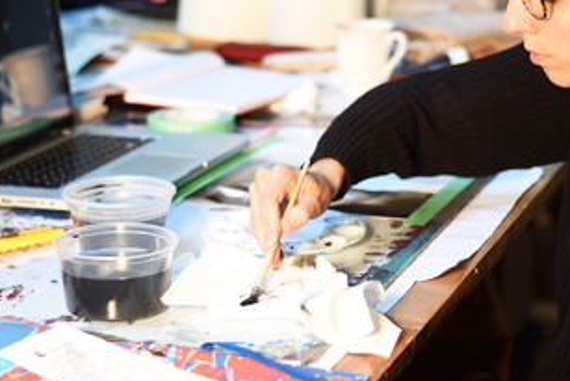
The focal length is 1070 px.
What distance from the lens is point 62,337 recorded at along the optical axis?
0.95m

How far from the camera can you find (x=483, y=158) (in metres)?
1.40

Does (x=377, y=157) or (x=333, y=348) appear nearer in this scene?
(x=333, y=348)

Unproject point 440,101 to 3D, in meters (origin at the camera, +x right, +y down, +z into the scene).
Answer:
(0.20, -0.12, 1.39)

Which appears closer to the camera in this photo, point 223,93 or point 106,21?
point 223,93

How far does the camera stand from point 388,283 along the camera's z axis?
3.58 ft

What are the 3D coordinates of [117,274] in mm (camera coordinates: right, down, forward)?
(-153, 77, 1004)

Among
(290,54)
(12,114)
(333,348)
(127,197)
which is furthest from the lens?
(290,54)

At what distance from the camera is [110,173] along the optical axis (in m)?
1.39

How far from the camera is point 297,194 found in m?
1.18

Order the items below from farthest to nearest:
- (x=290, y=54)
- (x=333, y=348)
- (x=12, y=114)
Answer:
(x=290, y=54)
(x=12, y=114)
(x=333, y=348)

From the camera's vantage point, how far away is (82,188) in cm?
125

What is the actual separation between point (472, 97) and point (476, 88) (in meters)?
0.01

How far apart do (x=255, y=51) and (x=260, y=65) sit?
0.15 ft

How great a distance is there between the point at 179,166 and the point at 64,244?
1.26 ft

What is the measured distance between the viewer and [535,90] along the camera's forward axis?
138 cm

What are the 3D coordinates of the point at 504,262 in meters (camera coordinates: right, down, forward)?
(0.46, 0.15, 2.21)

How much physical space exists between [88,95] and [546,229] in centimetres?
125

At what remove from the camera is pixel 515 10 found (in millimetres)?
1093

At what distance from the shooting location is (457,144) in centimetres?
139

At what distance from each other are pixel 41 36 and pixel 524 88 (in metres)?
0.70

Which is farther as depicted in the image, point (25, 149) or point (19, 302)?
point (25, 149)
